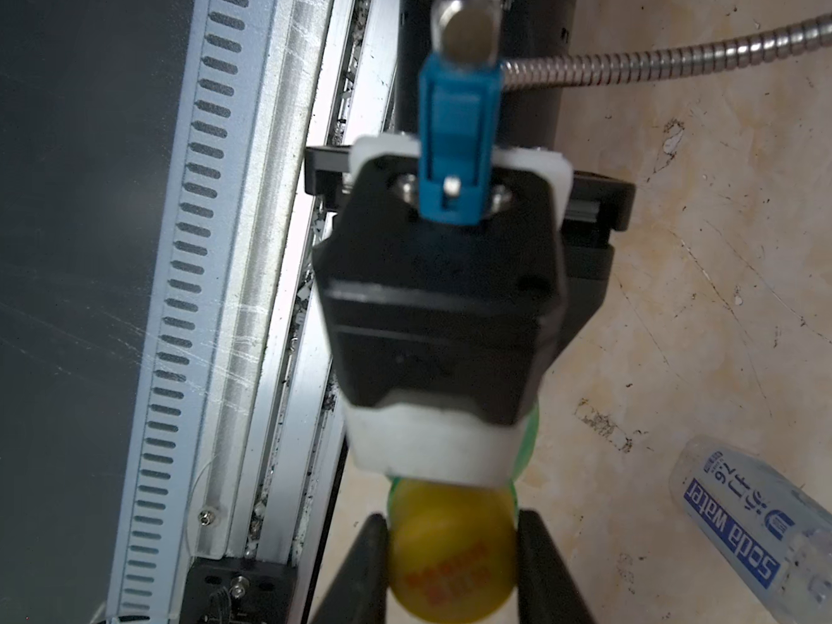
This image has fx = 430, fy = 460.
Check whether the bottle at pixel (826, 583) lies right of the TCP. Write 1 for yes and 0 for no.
1
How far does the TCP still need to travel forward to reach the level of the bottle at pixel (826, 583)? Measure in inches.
2.9 in.
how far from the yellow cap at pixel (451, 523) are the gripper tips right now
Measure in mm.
15 mm.
